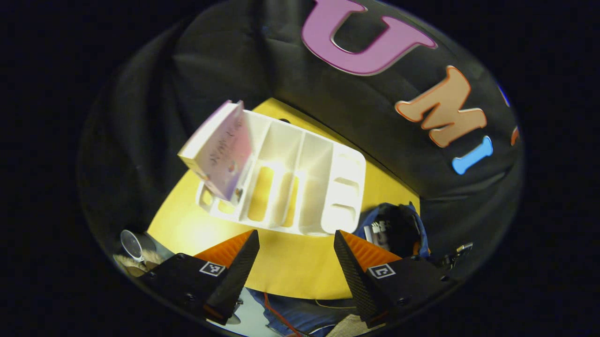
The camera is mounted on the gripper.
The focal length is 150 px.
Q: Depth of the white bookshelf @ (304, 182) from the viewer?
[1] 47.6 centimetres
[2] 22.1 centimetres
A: 1
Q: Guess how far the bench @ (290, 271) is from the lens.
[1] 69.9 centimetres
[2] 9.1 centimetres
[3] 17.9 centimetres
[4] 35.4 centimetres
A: 4
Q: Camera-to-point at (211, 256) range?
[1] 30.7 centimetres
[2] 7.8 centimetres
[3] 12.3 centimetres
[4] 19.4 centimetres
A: 2
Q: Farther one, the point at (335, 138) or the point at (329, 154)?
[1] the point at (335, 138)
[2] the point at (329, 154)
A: 1
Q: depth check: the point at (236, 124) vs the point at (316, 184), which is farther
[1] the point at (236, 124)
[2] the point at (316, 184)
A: 2
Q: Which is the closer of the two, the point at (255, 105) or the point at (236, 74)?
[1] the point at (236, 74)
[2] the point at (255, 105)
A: 1
